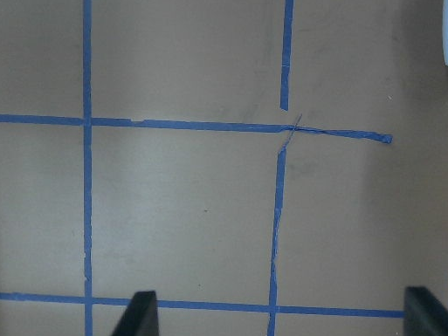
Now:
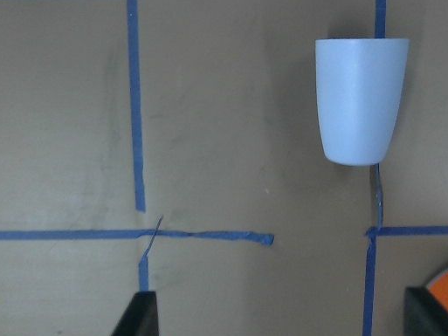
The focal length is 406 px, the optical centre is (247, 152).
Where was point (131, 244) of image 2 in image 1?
[273, 137]
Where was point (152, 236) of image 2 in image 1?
[291, 131]
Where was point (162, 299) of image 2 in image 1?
[296, 186]
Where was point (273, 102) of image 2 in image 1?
[401, 23]
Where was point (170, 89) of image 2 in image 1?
[318, 8]
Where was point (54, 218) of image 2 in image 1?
[212, 112]
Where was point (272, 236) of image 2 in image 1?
[390, 136]
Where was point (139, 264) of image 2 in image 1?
[278, 155]
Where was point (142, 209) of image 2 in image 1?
[285, 108]
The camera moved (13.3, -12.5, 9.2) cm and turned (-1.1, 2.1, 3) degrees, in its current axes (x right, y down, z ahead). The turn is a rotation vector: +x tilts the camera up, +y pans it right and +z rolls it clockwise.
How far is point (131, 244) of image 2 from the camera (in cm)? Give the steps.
Same point in image 1: (273, 137)
Lens distortion: small
Corrected for the turn = (273, 137) rotated by (1.1, -2.1, -3) degrees = (257, 128)
Parallax in x = 257 - 131 = 126 px
Pixels from centre = 257 - 247 = 10 px
Depth = (focal length · move right - pixels from centre · move ahead) / parallax = (406 · 13.3 - 10 · 9.2) / 126 = (5399.8 - 92) / 126 = 5307.8 / 126 = 42.1 cm
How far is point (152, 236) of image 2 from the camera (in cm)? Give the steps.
Same point in image 1: (291, 131)
Lens distortion: small
Corrected for the turn = (291, 131) rotated by (1.1, -2.1, -3) degrees = (275, 121)
Parallax in x = 275 - 152 = 123 px
Pixels from centre = 275 - 247 = 28 px
Depth = (focal length · move right - pixels from centre · move ahead) / parallax = (406 · 13.3 - 28 · 9.2) / 123 = (5399.8 - 257.6) / 123 = 5142.2 / 123 = 41.8 cm
